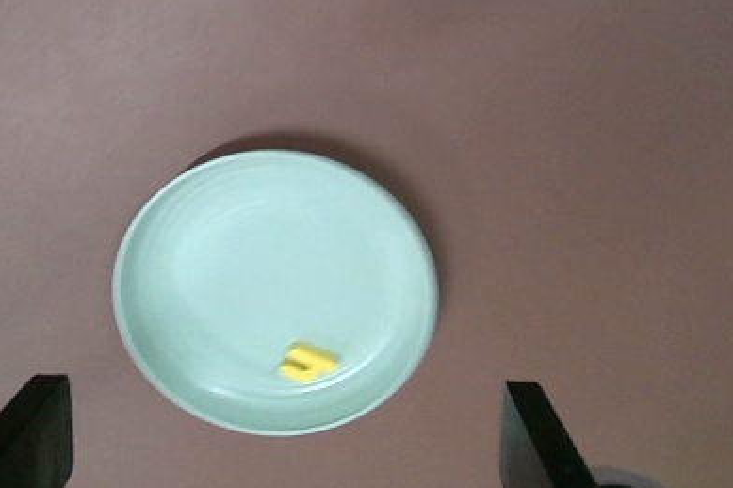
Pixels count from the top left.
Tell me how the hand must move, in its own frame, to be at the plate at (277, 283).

2.8 cm to the left / 5.6 cm down / 30.4 cm forward

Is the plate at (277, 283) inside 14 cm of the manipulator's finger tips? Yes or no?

no

